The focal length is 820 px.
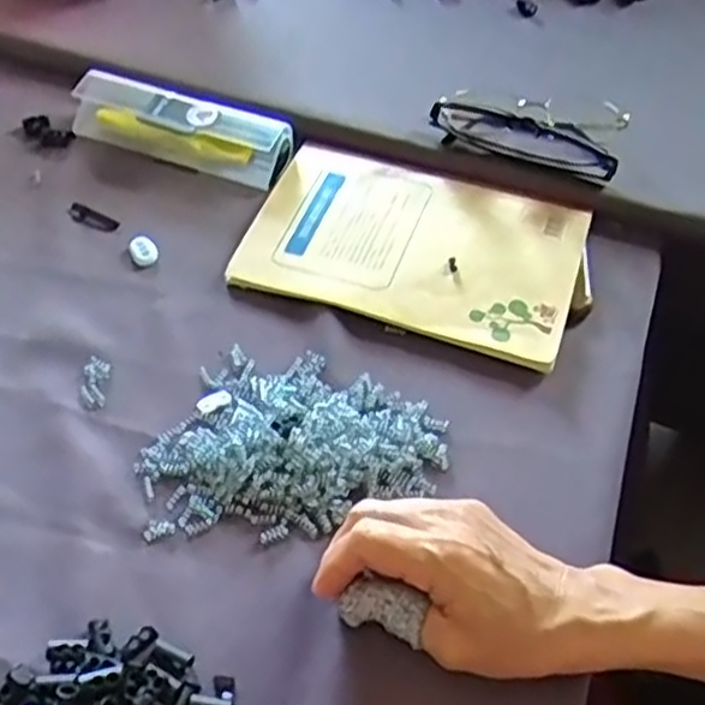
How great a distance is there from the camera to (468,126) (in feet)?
1.91

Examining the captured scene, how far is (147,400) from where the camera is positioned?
1.498 feet

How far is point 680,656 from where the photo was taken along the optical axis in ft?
1.13

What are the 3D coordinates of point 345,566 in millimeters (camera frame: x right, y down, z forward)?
(-3, 93, 354)

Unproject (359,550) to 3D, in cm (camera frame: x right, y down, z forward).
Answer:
(0.3, 8.5, 34.9)

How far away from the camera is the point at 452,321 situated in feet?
1.62

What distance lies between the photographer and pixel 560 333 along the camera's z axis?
0.48m

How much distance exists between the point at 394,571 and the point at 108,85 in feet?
1.36

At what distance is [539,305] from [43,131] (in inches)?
14.95

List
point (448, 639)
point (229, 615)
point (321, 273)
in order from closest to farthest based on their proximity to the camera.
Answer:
point (448, 639), point (229, 615), point (321, 273)

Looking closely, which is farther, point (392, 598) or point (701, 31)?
point (701, 31)

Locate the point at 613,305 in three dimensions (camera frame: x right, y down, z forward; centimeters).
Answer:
(16.2, -2.9, 50.3)

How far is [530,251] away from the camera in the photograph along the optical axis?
0.52 m

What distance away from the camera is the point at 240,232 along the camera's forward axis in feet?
1.77

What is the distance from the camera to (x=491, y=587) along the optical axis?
33.5 cm

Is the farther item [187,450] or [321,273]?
[321,273]

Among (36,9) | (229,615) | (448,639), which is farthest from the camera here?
(36,9)

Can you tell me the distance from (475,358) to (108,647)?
0.819 feet

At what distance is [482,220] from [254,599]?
0.932 feet

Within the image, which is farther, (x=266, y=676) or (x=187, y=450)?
(x=187, y=450)

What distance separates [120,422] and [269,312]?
111 millimetres

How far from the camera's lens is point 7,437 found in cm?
44.4

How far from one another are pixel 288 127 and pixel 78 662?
1.212ft
